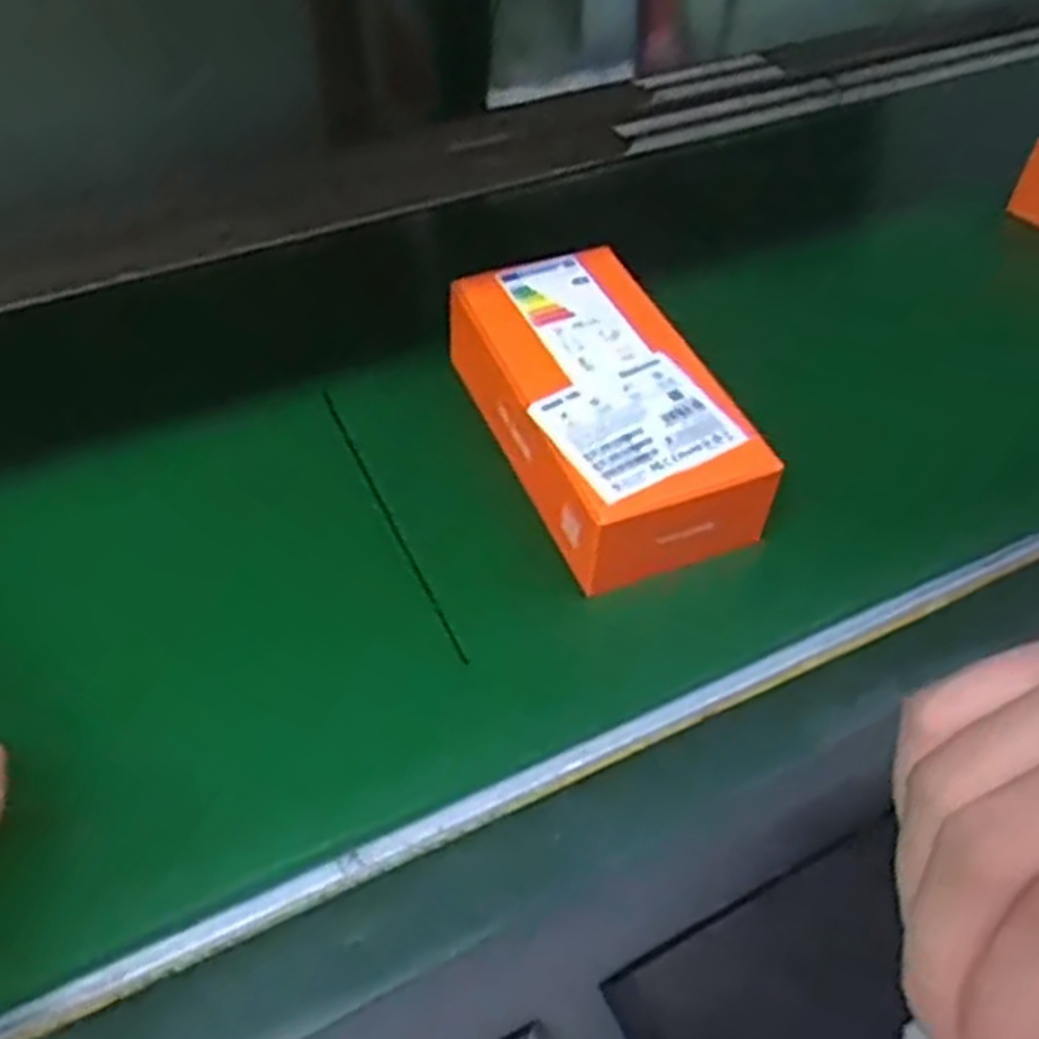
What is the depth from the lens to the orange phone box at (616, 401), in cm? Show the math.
Edges: (529, 263), (702, 562)
Physical size across the line of sight ≈ 17.8 cm
Size in pixels = √((702 - 529)² + (562 - 263)²) = 345 px
Focal length ≈ 1020 px
Distance = focal length · physical size / size in pixels = 1020 · 17.8 / 345 = 52.6 cm
